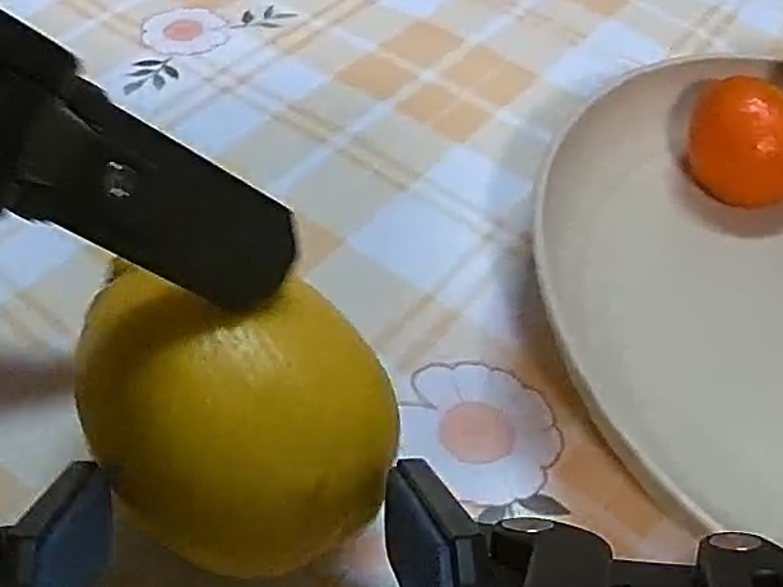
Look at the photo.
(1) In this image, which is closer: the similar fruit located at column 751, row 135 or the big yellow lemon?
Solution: The big yellow lemon
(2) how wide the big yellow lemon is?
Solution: 0.048 m
